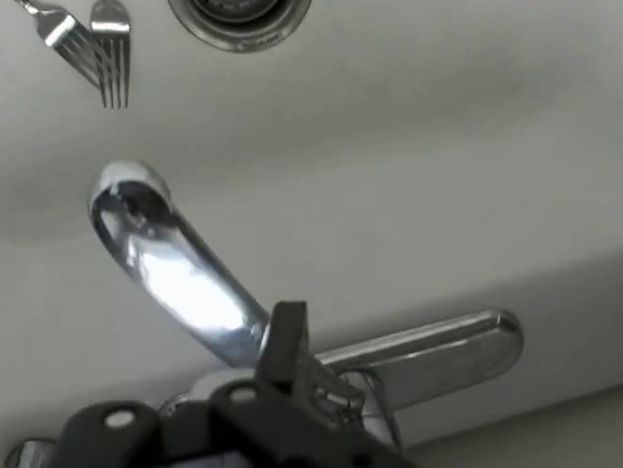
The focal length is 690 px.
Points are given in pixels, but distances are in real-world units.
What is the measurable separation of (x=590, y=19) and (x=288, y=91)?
9.83 inches

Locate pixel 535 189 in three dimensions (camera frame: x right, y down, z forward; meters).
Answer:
(0.168, -0.033, 0.505)

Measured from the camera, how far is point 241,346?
27.0cm

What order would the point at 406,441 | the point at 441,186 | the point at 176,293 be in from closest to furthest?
the point at 176,293 < the point at 406,441 < the point at 441,186

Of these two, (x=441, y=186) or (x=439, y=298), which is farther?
(x=441, y=186)

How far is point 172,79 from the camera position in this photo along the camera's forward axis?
21.75 inches

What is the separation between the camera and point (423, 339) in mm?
448

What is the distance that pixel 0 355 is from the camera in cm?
47.6

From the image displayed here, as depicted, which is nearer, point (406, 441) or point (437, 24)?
point (406, 441)

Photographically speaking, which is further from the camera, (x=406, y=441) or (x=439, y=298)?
(x=406, y=441)

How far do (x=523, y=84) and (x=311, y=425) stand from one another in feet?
1.72

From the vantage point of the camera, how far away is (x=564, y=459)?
0.48 metres

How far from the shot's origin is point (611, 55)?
1.722ft

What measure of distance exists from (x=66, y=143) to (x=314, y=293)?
9.32 inches

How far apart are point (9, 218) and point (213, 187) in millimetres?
158

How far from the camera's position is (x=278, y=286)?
0.48 meters

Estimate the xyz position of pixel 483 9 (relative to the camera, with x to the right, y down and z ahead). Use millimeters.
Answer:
(142, -185, 561)

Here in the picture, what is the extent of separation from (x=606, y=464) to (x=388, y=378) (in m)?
0.17

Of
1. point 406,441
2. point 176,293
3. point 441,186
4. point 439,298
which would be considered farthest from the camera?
point 441,186

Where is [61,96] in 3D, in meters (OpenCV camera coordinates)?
(-0.188, -0.104, 0.539)

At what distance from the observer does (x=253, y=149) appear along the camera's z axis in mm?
582

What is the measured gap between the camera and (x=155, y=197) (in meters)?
0.23

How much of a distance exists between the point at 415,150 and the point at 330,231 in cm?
10.8
